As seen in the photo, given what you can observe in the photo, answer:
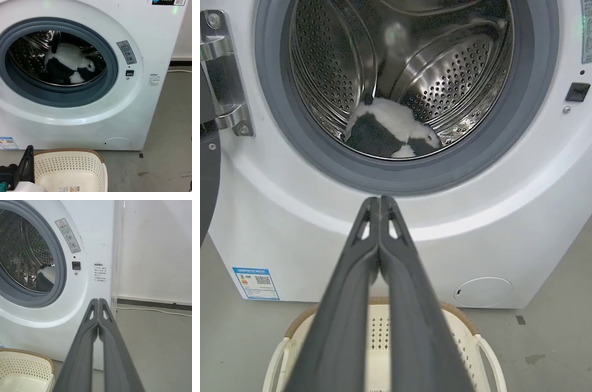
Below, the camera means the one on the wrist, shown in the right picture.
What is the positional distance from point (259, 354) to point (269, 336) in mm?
35

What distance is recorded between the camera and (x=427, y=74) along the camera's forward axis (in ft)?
2.13

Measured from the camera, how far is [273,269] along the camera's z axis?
1.586ft

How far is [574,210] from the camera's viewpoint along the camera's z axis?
40.2 centimetres

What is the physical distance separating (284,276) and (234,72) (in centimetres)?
36.1

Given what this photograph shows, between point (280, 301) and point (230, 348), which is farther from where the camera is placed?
point (280, 301)

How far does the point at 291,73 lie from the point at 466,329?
1.475ft

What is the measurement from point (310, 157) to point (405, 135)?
0.24m

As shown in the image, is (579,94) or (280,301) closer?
(579,94)

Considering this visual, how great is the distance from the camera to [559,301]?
63.4 cm

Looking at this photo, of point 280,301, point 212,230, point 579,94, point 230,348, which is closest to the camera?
point 579,94

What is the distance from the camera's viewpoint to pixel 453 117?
696 mm

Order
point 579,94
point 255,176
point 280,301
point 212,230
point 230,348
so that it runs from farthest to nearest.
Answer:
1. point 280,301
2. point 230,348
3. point 212,230
4. point 255,176
5. point 579,94

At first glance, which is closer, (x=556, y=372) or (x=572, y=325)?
(x=556, y=372)

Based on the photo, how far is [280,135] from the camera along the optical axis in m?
0.34

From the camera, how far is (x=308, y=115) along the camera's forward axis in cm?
38.0

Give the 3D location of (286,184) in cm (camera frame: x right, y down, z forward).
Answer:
(-16.4, -1.7, 38.9)

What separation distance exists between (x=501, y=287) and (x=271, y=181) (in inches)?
18.07

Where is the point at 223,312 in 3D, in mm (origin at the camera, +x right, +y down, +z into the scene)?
(-371, 251, 553)

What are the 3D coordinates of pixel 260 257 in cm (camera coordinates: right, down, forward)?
(-24.1, 10.9, 46.1)

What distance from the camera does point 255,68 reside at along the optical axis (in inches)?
11.45

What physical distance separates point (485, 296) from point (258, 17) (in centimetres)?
58.2

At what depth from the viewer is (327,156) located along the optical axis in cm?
36.3
